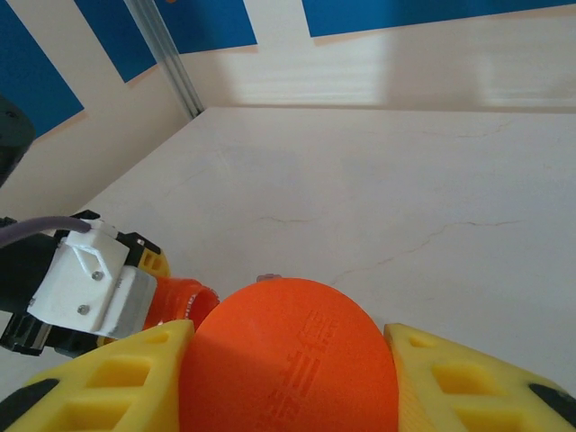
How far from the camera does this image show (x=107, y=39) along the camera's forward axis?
0.732 meters

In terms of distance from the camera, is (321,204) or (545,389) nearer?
(545,389)

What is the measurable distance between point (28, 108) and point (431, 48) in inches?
27.65

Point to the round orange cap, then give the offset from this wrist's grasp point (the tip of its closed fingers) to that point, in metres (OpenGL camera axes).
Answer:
[289, 360], offset (-0.001, 0.001, 0.015)

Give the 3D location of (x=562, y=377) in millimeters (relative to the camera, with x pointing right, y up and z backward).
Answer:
(198, -116, -251)

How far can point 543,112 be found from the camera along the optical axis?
487mm

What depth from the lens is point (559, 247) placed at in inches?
12.79

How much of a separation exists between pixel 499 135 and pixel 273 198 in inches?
12.45

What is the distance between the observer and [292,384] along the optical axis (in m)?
0.076

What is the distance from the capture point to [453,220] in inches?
15.22

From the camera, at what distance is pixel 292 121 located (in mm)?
677

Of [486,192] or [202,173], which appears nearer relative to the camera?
[486,192]

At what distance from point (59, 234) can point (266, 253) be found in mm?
236

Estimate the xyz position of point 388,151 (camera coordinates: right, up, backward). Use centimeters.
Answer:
(14.9, 9.4, -51.4)

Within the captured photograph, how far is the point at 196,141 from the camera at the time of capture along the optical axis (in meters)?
0.747

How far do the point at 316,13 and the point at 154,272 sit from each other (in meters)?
0.519

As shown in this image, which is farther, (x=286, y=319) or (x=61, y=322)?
(x=61, y=322)

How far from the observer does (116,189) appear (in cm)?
69.5
